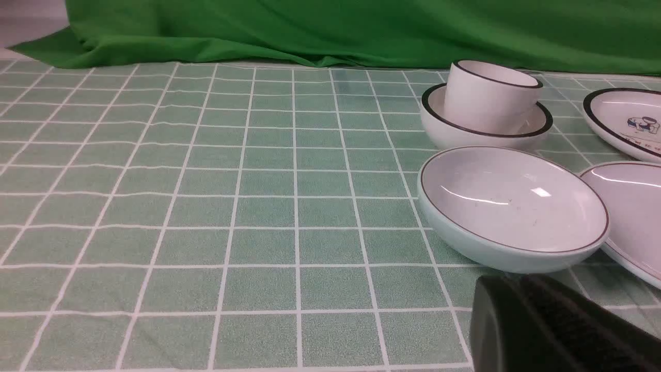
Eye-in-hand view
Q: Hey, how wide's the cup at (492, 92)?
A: 0.072 m
